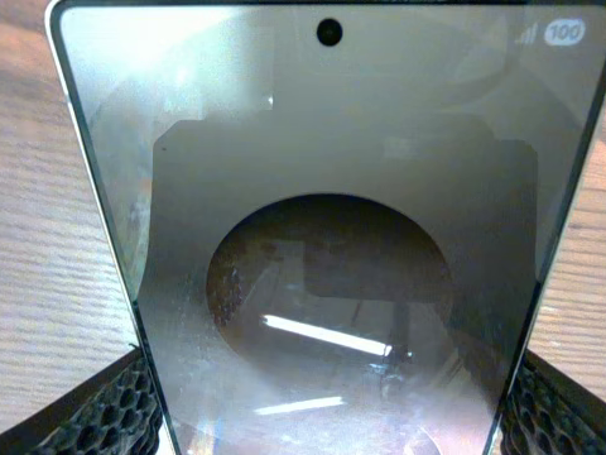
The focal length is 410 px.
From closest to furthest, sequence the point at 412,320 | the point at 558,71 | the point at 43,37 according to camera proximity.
the point at 558,71, the point at 412,320, the point at 43,37

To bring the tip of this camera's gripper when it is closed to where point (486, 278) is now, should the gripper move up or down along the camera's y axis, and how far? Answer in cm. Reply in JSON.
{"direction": "up", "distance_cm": 2.3}

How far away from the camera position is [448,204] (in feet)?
0.257

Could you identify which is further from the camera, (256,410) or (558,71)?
(256,410)

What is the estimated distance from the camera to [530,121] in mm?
72

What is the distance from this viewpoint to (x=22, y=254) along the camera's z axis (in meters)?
0.142

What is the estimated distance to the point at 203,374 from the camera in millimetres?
96

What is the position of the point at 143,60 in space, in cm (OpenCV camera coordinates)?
(-2.7, -2.9, 7.2)

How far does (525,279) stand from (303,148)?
2.12 inches

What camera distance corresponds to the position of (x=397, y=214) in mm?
80

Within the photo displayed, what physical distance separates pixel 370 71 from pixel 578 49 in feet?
0.117

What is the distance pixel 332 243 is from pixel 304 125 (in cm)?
2.4

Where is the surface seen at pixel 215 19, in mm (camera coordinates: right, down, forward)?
(-14, -34, 68)

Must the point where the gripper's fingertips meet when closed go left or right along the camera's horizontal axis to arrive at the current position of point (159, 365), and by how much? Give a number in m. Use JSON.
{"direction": "left", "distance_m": 0.037}

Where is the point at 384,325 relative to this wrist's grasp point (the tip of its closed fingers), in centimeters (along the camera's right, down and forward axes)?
(1.4, -1.2, -0.6)

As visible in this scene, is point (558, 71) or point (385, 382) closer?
point (558, 71)

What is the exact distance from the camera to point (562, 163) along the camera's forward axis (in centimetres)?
7.5

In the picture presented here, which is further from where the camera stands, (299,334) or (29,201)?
(29,201)

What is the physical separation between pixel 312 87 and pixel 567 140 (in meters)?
0.048

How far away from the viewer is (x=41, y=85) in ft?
0.417

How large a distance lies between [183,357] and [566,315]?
154 mm

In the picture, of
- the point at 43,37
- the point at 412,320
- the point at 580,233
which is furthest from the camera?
the point at 580,233

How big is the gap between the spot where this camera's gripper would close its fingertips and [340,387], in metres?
0.007

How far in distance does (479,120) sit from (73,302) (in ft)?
0.472

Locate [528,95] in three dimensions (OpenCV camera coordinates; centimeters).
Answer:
(4.0, -2.3, 7.0)

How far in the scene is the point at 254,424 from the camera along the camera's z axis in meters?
0.102

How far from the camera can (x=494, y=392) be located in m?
0.093
